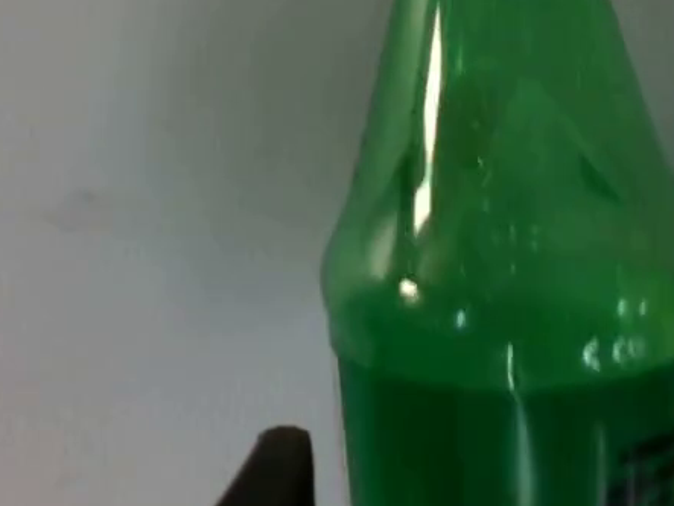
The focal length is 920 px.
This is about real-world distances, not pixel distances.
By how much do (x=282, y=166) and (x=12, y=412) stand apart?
0.072 m

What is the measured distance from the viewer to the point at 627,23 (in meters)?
0.162

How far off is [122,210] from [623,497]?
0.100 metres

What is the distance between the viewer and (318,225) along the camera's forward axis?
0.172 meters

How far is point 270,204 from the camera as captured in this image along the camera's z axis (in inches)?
6.74

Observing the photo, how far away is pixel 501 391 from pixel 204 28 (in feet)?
0.279

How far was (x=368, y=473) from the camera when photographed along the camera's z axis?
13.3cm

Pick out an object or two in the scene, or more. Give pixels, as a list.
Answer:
- green shoulder [524, 304]

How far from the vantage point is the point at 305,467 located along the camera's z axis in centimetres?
10.3

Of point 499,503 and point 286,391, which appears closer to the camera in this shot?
point 499,503

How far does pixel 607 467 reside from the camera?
122 mm

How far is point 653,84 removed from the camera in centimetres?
16.5

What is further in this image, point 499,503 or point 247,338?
point 247,338

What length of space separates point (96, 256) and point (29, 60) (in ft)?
0.122

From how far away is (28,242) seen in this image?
17.4cm

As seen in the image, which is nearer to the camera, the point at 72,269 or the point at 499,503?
the point at 499,503

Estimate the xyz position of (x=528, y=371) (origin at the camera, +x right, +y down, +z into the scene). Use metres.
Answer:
(0.025, 0.015, 0.120)

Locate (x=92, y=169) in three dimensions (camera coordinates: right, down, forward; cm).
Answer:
(-4.5, -1.5, 17.0)
